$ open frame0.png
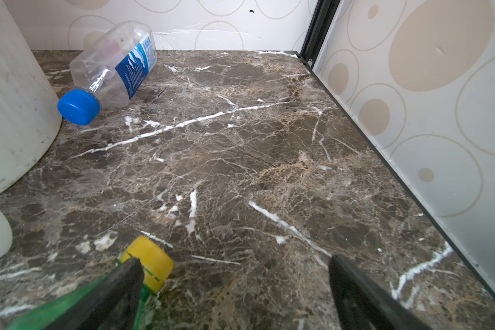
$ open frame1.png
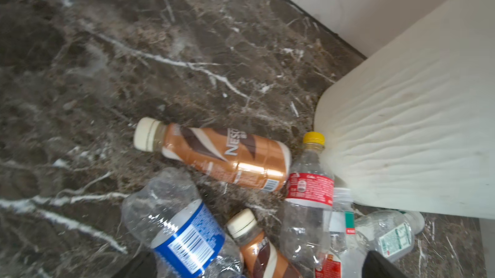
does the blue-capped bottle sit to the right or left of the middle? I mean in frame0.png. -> left
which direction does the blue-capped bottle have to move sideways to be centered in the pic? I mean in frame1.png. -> right
